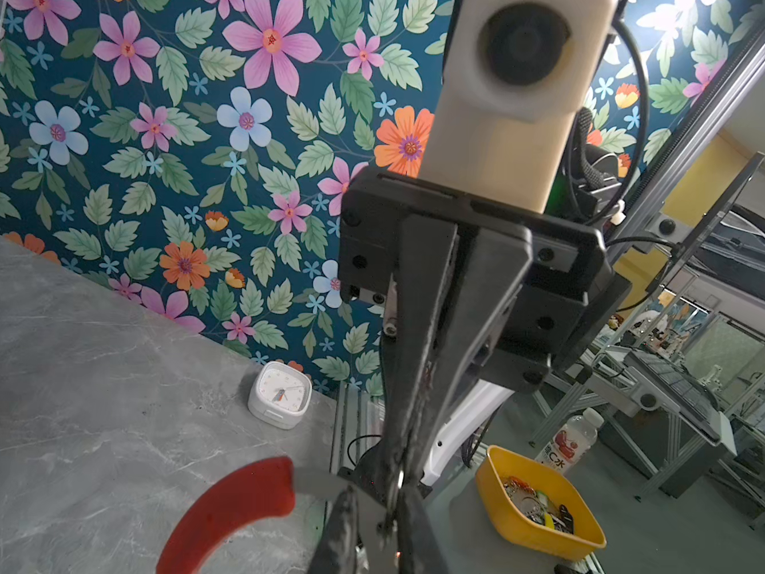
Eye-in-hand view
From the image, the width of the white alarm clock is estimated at four inches.
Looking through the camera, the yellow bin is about twenty-six inches away.
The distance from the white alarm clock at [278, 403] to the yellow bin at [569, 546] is twenty-two inches.
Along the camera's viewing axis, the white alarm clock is twenty-three inches out.
